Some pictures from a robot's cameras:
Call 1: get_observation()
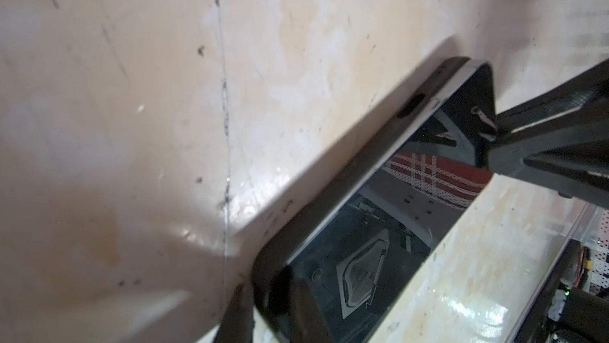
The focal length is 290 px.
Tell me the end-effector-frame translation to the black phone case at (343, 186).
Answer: 2.8 centimetres to the right, 2.2 centimetres up, 2.7 centimetres forward
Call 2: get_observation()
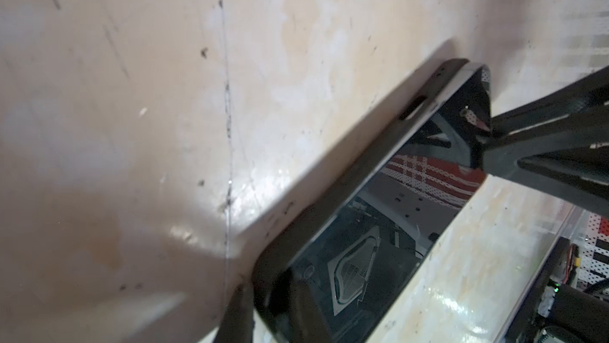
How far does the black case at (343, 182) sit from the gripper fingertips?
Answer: 4.7 centimetres
